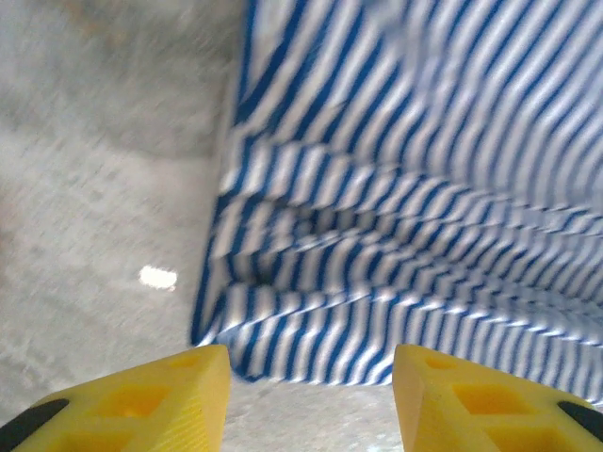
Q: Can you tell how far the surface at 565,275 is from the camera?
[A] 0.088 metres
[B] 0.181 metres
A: B
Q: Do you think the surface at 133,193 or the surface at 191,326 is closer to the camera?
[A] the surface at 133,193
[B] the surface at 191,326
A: A
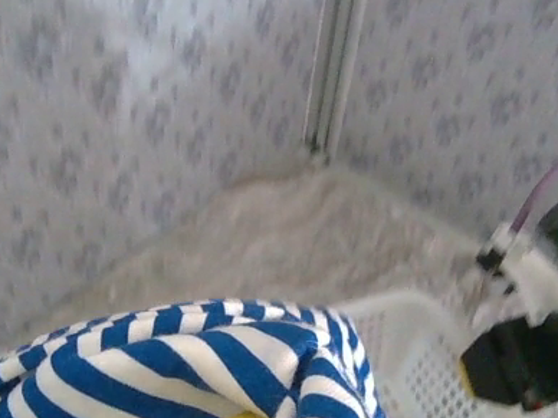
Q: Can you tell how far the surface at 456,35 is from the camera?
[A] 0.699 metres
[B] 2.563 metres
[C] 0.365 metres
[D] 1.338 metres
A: A
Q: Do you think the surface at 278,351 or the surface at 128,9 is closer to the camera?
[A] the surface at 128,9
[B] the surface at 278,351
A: B
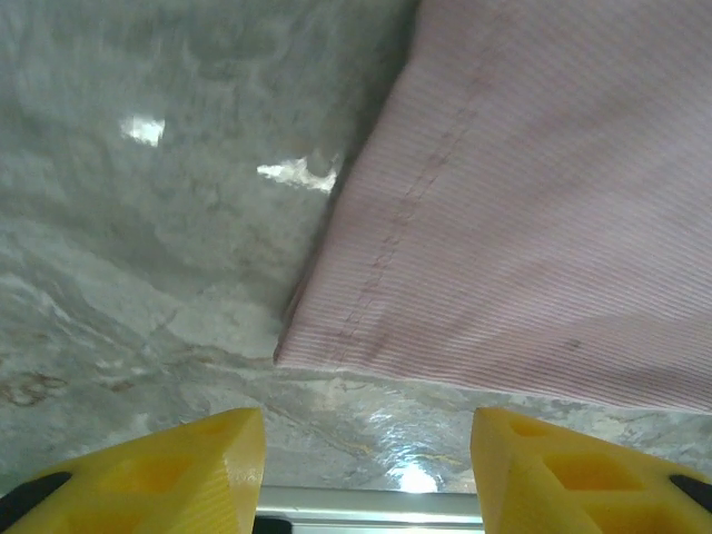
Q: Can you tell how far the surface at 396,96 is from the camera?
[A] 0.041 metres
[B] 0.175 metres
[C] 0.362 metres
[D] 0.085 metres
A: D
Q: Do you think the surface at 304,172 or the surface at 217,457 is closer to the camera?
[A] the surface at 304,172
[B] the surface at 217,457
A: B
